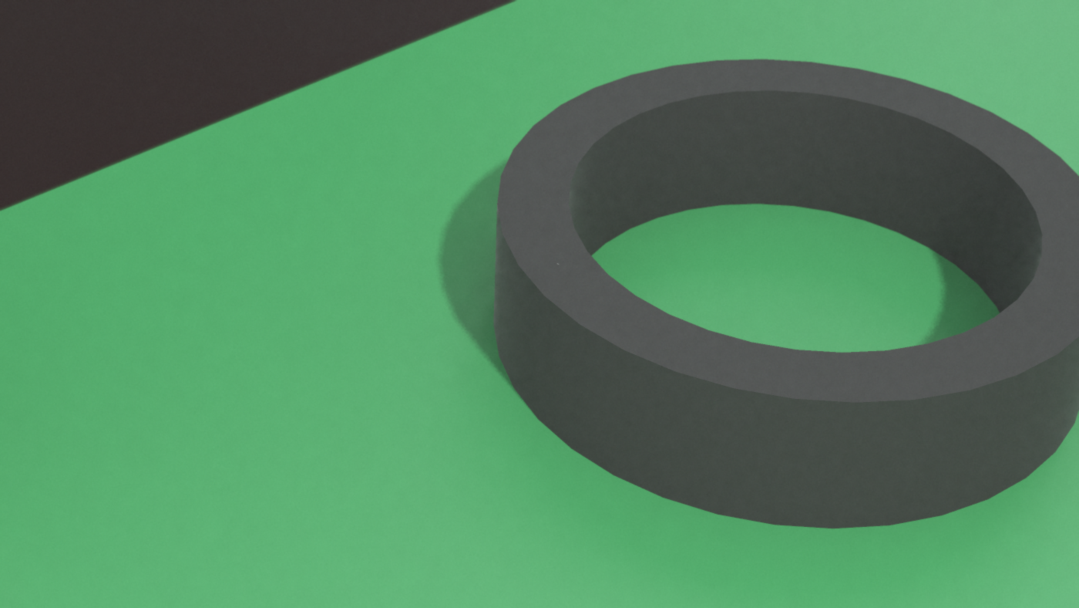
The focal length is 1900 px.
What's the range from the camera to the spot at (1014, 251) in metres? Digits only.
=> 0.318
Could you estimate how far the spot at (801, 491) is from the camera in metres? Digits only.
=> 0.277
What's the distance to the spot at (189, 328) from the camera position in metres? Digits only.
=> 0.314
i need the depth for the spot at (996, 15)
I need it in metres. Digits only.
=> 0.416
